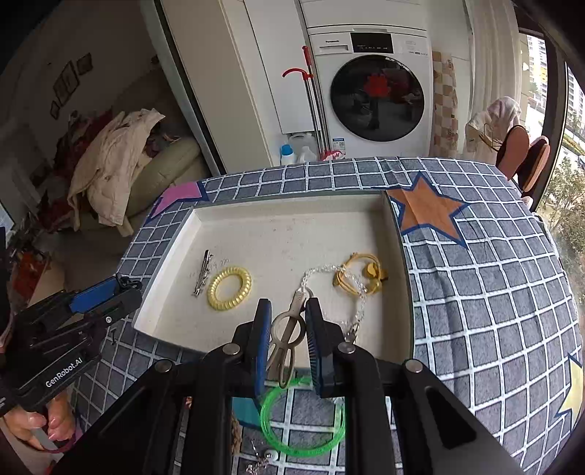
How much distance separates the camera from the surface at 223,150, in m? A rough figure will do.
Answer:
~1.01 meters
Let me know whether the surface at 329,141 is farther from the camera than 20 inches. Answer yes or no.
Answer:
yes
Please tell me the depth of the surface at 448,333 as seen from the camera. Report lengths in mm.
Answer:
~165 millimeters
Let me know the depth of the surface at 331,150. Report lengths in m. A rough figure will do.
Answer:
~1.16 meters
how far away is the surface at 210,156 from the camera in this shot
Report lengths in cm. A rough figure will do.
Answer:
~105 centimeters
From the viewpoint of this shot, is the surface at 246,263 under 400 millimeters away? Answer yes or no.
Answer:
yes
